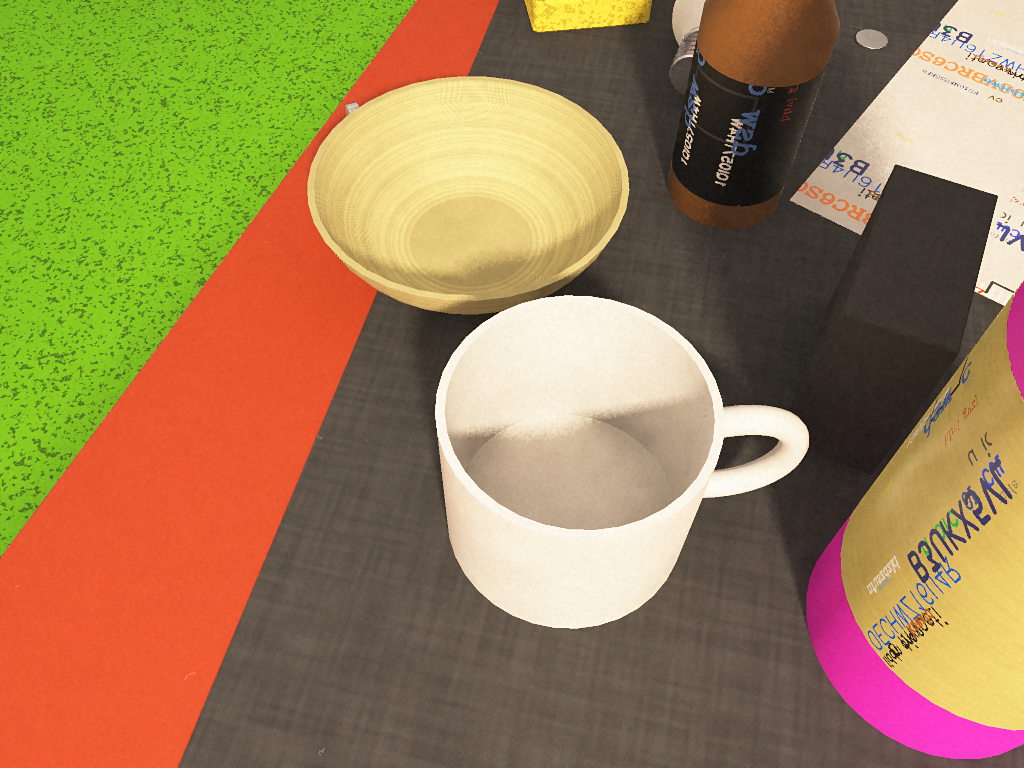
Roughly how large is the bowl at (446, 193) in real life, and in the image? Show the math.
True size ≈ 13.6 cm
Opposite edges: (307, 188), (626, 201)
Apparent size = √((626 − 307)² + (201 − 188)²) = 319 px
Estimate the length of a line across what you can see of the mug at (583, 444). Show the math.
True size ≈ 11.1 cm
Opposite edges: (457, 559), (692, 346)
Apparent size = √((692 − 457)² + (559 − 346)²) = 317 px
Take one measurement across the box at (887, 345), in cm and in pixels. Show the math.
True size ≈ 11.3 cm
Opposite edges: (844, 463), (948, 180)
Apparent size = √((948 − 844)² + (463 − 180)²) = 302 px
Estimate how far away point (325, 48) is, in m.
2.041
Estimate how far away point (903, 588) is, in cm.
24.7
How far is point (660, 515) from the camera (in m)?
0.258
